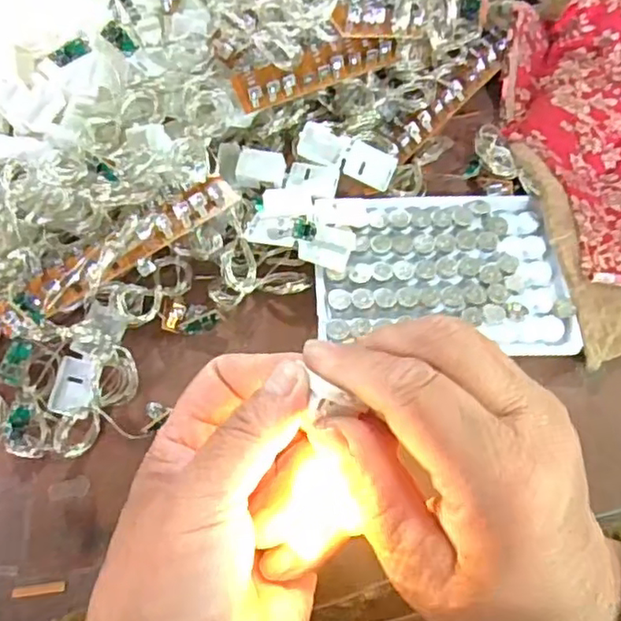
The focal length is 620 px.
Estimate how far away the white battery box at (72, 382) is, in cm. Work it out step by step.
Edge pixels: (85, 356), (66, 416)
True span ≈ 3.0 cm
Span in the image = √((85 − 66)² + (416 − 356)²) = 63 px
Depth = focal length × true span ÷ span in the image = 620 × 3.0 ÷ 63 = 29.5 cm
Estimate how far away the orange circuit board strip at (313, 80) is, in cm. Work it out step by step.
Edge pixels: (236, 97), (397, 42)
True span ≈ 9.2 cm
Span in the image = √((397 − 236)² + (97 − 42)²) = 170 px
Depth = focal length × true span ÷ span in the image = 620 × 9.2 ÷ 170 = 33.6 cm
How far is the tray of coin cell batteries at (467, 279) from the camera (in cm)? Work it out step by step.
Edge pixels: (314, 282), (566, 282)
True span ≈ 13.1 cm
Span in the image = 566 − 314 = 252 px
Depth = focal length × true span ÷ span in the image = 620 × 13.1 ÷ 252 = 32.2 cm
